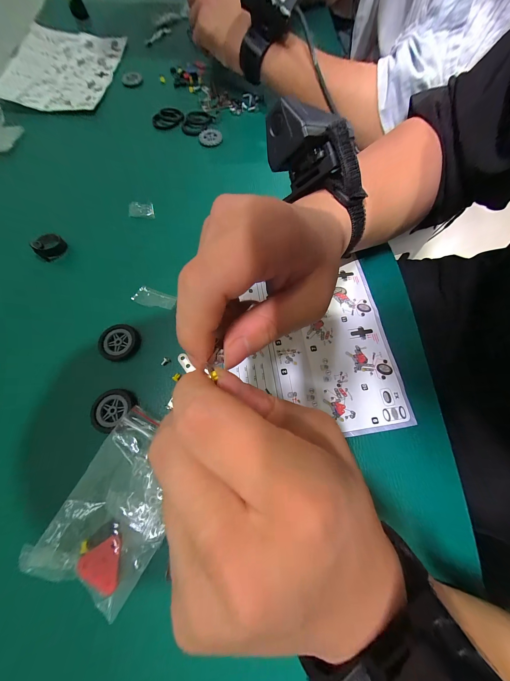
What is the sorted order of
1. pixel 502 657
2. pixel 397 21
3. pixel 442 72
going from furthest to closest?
pixel 397 21 > pixel 442 72 > pixel 502 657

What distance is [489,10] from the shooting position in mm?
202

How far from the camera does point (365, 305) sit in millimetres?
234

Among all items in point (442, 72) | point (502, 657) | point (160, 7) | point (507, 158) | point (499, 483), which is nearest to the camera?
point (502, 657)

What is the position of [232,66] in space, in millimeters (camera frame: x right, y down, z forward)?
(-34, -411, 323)

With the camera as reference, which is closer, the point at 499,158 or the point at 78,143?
the point at 499,158

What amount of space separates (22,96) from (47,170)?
0.103 meters

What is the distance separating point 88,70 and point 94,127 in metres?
0.132

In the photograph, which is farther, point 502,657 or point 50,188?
point 50,188

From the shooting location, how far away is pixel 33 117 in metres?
0.320

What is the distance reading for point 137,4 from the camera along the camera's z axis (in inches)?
17.55

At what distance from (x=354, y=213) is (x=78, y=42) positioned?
0.629 m

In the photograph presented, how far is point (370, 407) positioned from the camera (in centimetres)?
20.3

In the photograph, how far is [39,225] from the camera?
394 millimetres

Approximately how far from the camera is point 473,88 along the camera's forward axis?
7.49 inches

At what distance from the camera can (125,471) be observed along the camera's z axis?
6.66 inches

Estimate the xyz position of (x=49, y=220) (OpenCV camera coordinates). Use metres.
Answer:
(-0.377, -0.220, 0.396)

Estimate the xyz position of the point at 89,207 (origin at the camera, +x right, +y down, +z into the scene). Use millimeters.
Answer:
(-312, -249, 406)

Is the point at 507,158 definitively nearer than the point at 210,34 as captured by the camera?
Yes

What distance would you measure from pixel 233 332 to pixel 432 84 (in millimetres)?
364

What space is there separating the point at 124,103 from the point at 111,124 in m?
0.045

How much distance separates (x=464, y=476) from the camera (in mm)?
288

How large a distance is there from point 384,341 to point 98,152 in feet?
1.694
